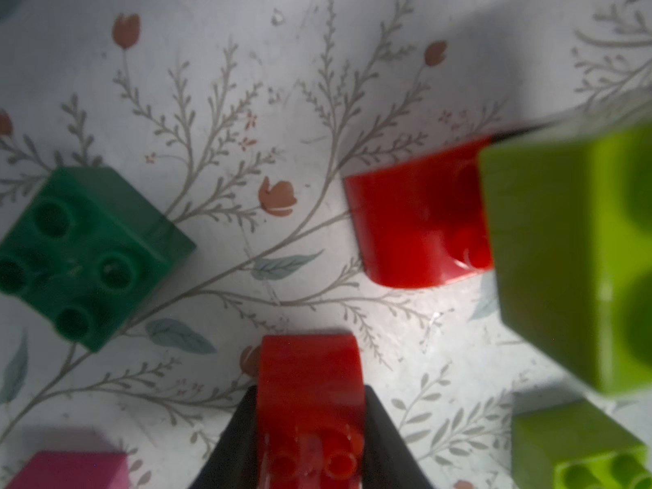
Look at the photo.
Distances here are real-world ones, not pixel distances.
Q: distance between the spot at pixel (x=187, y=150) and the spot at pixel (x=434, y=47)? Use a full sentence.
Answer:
The actual distance between the spot at pixel (x=187, y=150) and the spot at pixel (x=434, y=47) is close to 74 mm.
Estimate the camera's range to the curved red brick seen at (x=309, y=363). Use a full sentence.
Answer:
Seen from the camera, the curved red brick seen at (x=309, y=363) lies at a depth of 83 mm.
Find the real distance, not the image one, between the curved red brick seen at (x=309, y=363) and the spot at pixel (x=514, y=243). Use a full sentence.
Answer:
The curved red brick seen at (x=309, y=363) and the spot at pixel (x=514, y=243) are 62 mm apart.
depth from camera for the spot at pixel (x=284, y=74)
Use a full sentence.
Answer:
Along the camera's viewing axis, the spot at pixel (x=284, y=74) is 74 mm out.
